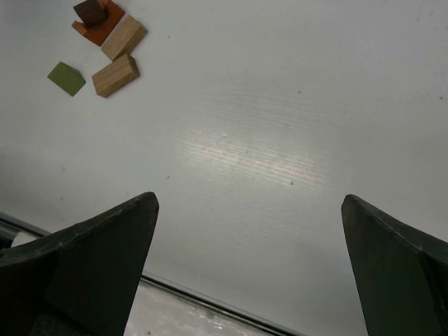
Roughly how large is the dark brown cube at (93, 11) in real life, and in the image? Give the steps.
Real size ≈ 3.0 cm
Endpoints: (81, 17), (102, 7)
Size in the image = √((102 − 81)² + (17 − 7)²) = 23 px
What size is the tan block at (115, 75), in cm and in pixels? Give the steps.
Real size ≈ 6.2 cm
Endpoints: (95, 89), (135, 63)
Size in the image = √((135 − 95)² + (89 − 63)²) = 48 px
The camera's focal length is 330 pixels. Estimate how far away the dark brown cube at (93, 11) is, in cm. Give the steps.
Distance = focal length × real size ÷ size in the image = 330 × 3.0 ÷ 23 = 43.0 cm
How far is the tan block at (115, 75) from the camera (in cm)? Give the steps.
Distance = focal length × real size ÷ size in the image = 330 × 6.2 ÷ 48 = 42.6 cm
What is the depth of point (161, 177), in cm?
37.8
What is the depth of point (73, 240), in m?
0.09
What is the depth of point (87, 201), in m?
0.41
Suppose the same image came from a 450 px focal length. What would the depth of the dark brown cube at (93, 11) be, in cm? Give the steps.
Distance = focal length × real size ÷ size in the image = 450 × 3.0 ÷ 23 = 58.7 cm
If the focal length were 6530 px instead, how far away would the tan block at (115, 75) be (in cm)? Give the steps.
Distance = focal length × real size ÷ size in the image = 6530 × 6.2 ÷ 48 = 843.5 cm
